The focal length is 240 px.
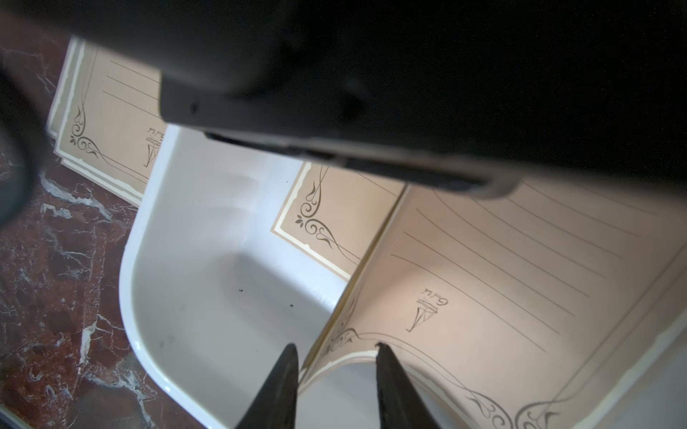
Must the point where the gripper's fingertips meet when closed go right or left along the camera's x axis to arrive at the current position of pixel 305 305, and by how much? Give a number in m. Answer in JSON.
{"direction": "left", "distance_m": 0.023}

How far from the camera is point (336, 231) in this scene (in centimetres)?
17.0

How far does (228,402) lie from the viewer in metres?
0.123

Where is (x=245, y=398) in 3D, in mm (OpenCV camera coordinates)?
(-48, 90, 128)

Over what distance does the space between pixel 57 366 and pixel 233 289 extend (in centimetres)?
21.8

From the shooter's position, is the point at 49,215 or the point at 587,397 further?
the point at 49,215

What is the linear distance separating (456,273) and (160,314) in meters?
0.175

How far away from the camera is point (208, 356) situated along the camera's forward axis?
0.135 meters

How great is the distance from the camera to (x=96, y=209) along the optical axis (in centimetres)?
21.4

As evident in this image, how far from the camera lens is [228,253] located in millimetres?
177

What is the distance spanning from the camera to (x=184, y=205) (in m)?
0.131

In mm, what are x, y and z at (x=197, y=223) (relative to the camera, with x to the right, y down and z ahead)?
(-82, 4, 144)

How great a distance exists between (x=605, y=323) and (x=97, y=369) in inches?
15.26

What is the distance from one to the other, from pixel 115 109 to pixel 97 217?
8.9 cm

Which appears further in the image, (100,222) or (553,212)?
(100,222)

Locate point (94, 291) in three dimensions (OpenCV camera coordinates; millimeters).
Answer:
(-219, 64, 220)

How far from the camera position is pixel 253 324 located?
0.547 ft

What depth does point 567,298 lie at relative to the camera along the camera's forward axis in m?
0.142

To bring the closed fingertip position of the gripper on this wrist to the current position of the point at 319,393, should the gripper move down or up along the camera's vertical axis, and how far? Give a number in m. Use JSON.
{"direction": "down", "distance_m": 0.055}

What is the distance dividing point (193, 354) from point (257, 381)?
0.038 m

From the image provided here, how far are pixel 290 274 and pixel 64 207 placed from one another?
22.4 cm

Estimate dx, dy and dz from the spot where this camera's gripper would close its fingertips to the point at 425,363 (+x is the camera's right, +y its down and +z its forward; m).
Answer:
(0.058, 0.038, 0.062)

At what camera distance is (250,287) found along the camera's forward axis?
0.184 metres

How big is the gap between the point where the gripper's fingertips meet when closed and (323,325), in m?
0.083

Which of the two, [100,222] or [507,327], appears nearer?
[507,327]
